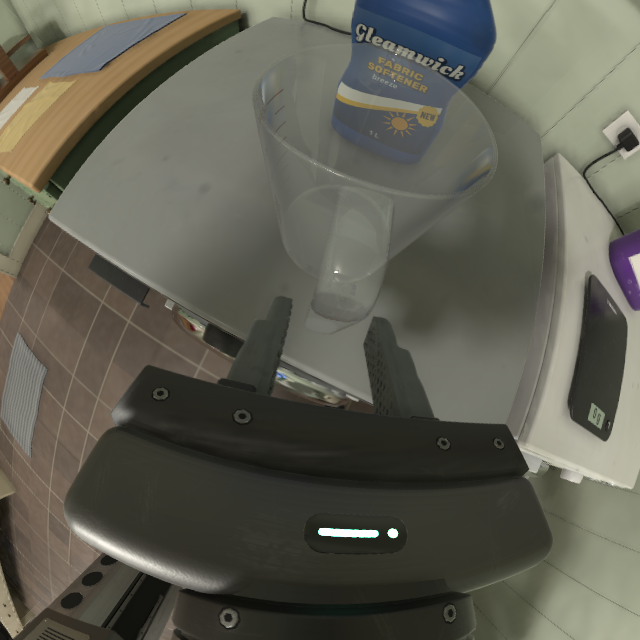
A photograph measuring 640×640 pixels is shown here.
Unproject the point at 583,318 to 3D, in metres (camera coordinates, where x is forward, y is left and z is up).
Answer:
(0.261, -0.377, 0.002)

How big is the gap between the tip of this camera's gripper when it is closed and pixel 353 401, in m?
0.964

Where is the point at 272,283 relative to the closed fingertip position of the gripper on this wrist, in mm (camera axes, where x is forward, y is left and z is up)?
(70, 45, 31)

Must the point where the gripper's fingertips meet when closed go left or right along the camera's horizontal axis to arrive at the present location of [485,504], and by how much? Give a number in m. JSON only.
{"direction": "right", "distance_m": 0.032}

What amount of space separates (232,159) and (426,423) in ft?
0.929

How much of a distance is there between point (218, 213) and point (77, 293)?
134.7cm

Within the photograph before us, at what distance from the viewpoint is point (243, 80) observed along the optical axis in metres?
0.259

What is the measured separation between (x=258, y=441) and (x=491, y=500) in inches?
2.19

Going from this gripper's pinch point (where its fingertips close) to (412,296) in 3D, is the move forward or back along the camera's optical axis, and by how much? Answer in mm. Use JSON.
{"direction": "forward", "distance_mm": 81}

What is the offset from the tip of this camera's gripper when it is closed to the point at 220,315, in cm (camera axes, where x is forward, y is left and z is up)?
(6.1, 8.7, 0.5)

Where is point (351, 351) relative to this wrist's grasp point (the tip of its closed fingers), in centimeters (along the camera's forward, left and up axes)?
(6.8, -2.0, -2.4)

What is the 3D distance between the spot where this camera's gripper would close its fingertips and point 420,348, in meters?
0.114

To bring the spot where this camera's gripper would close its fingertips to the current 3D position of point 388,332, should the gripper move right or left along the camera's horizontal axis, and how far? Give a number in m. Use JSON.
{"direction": "right", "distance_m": 0.029}

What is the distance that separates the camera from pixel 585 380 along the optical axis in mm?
228

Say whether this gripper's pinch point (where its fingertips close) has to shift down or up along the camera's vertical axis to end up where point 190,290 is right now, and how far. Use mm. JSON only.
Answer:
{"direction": "up", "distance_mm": 26}

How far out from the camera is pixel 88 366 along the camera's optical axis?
0.941 meters

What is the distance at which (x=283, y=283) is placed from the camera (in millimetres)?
223

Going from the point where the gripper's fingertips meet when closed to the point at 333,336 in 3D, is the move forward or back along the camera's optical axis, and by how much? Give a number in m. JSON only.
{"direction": "forward", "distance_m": 0.068}

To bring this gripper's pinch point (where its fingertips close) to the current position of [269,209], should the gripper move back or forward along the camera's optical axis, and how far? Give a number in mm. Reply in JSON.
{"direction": "forward", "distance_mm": 79}

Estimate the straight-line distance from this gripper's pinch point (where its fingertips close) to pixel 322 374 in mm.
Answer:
76
